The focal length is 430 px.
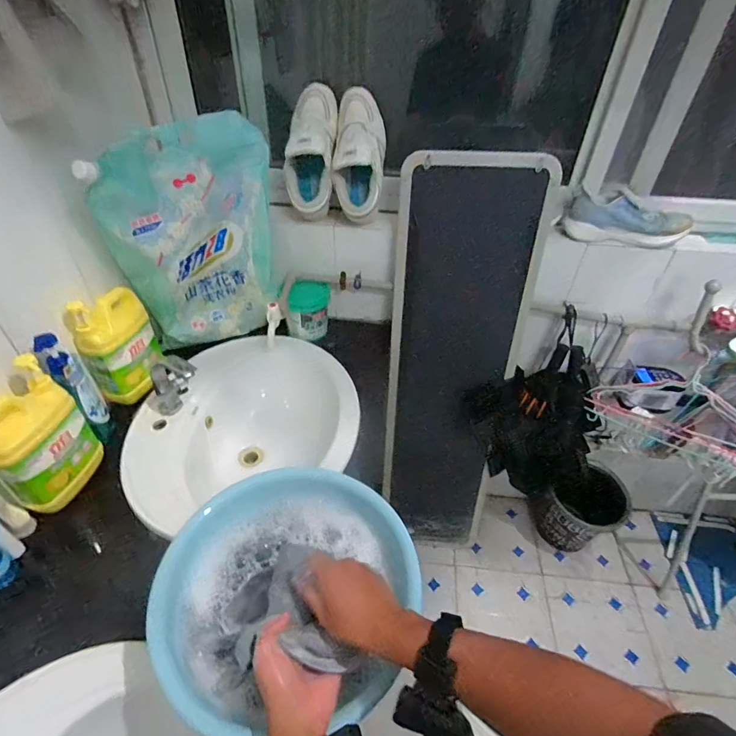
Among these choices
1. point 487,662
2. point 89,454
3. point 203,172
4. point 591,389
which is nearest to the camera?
point 487,662

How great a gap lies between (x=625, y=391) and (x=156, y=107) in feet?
4.429

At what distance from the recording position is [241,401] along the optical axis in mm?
1012

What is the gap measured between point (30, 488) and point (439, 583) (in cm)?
120.9

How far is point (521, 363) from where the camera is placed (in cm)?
118.8

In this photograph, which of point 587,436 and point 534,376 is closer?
point 534,376

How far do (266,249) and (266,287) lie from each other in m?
0.093

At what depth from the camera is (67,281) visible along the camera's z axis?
79.7 centimetres

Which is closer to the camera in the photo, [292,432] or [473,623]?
[292,432]

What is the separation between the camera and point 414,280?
1.239 meters

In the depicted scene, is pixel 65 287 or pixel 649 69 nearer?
pixel 65 287

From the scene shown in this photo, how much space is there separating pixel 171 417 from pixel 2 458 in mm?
301

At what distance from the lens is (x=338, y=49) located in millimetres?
1026

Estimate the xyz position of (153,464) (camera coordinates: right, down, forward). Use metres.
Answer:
(-0.405, 0.185, 0.804)

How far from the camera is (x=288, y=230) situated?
101.4 centimetres

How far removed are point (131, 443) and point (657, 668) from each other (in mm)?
1552

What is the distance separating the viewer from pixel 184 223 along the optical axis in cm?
88.3

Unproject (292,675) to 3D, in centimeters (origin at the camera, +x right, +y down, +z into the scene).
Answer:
(-7.6, 31.3, 42.2)

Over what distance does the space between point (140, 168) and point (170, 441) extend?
20.32 inches

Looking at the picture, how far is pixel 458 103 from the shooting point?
106.9 centimetres

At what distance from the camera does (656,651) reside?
124.2 centimetres

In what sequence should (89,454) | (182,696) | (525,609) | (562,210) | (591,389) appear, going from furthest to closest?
1. (525,609)
2. (591,389)
3. (562,210)
4. (89,454)
5. (182,696)

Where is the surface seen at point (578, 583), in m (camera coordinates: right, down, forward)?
(0.711, 0.728, 1.405)
